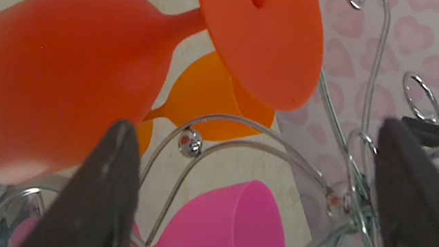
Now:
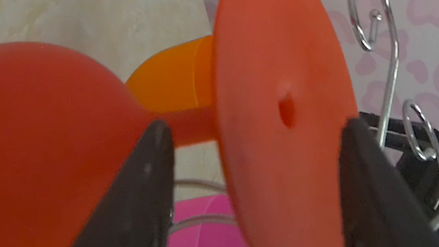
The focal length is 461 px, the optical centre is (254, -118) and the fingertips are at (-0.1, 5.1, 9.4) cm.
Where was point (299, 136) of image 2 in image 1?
[268, 17]
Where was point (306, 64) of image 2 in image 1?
out of view
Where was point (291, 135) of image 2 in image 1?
[261, 14]
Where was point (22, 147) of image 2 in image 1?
[83, 44]
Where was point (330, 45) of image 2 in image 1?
out of view
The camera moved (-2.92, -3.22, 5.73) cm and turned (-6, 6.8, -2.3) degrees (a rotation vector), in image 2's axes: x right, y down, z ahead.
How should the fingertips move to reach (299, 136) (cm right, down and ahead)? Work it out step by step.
Same point in image 1: (268, 17)
Lens distortion: small
Corrected for the turn = (268, 17) rotated by (6, -6.8, 2.3) degrees = (209, -34)
Parallax in y = -34 - 136 = -170 px
Pixels from centre = -34 - (-118) = 84 px
Depth = (focal length × move down - pixels from centre × move ahead) / parallax = (461 × (-3.22) - 84 × 5.73) / (-170) = (-1484.42 - 481.32) / (-170) = -1965.74 / (-170) = 11.6 cm
Right of the camera ≈ 1.1 cm
Down from the camera ≈ 6.0 cm
Offset = (right, down, depth) - fingertips = (1.1, 6.0, 11.6) - (-0.1, 5.1, 9.4) = (1.2, 0.9, 2.2) cm
Between the fingers? maybe
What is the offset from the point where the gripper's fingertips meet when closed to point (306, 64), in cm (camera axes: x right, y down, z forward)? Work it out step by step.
Same point in image 1: out of view, so can't triangulate
Depth ≈ 13.0 cm
Right of the camera ≈ 1.5 cm
Down from the camera ≈ 4.8 cm
Offset = (right, down, depth) - fingertips = (1.5, 4.8, 13.0) - (-0.1, 5.1, 9.4) = (1.6, -0.3, 3.6) cm
Between the fingers? no
